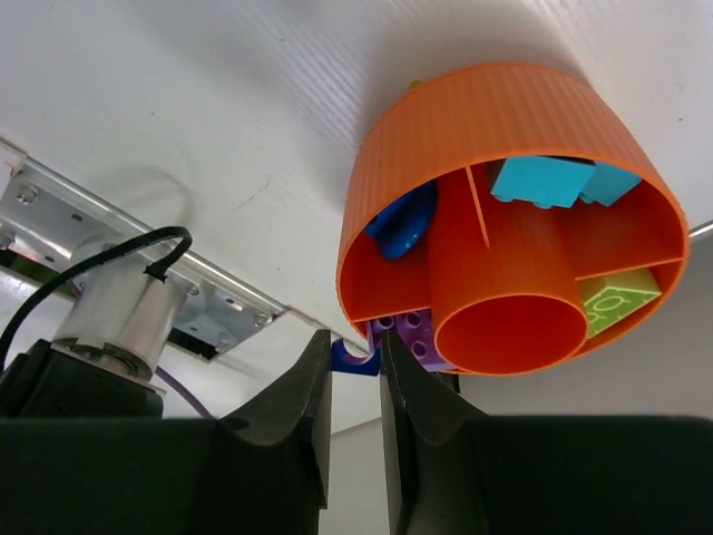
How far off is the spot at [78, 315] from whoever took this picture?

about 274 mm

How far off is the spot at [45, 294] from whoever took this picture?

about 261 mm

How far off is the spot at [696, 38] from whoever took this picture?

about 200 mm

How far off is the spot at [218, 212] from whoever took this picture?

about 293 mm

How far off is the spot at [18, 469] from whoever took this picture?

about 31 mm

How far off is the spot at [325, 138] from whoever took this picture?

about 248 mm

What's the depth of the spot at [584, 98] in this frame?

about 174 mm

